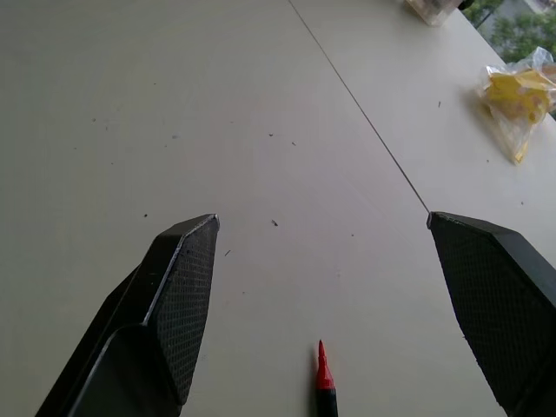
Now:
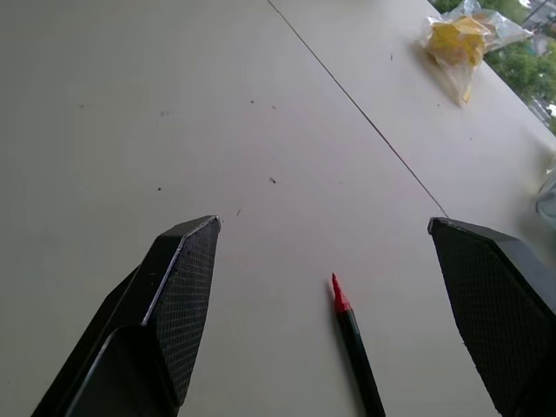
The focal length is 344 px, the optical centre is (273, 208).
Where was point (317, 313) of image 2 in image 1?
[293, 384]
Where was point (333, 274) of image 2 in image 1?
[320, 343]
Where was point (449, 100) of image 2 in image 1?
[502, 156]
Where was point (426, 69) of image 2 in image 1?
[478, 121]
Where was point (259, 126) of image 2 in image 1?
[274, 162]
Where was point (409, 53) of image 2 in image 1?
[462, 102]
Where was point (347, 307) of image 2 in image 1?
[329, 385]
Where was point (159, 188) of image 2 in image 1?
[147, 215]
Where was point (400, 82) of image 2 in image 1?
[445, 131]
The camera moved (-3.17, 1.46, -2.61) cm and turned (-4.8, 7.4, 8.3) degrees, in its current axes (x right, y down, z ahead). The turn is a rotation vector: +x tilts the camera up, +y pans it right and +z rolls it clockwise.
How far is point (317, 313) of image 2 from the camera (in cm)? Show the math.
Match in image 1: (293, 384)
Lens distortion: small
Without the rotation = (293, 384) rotated by (4.8, -7.4, -8.3) degrees = (271, 347)
Shift in x = 271 - 317 = -46 px
Pixels from centre = 271 - 273 = -2 px
Depth = (focal length * move right - pixels from centre * move ahead) / shift = (344 * (-3.17) - (-2) * (-2.61)) / (-46) = (-1090.48 - 5.22) / (-46) = -1095.7 / (-46) = 23.8 cm
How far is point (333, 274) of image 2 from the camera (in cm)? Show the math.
Match in image 1: (320, 343)
Lens distortion: small
Without the rotation = (320, 343) rotated by (4.8, -7.4, -8.3) degrees = (291, 305)
Shift in x = 291 - 333 = -42 px
Pixels from centre = 291 - 273 = 18 px
Depth = (focal length * move right - pixels from centre * move ahead) / shift = (344 * (-3.17) - 18 * (-2.61)) / (-42) = (-1090.48 - (-46.98)) / (-42) = -1043.5 / (-42) = 24.8 cm
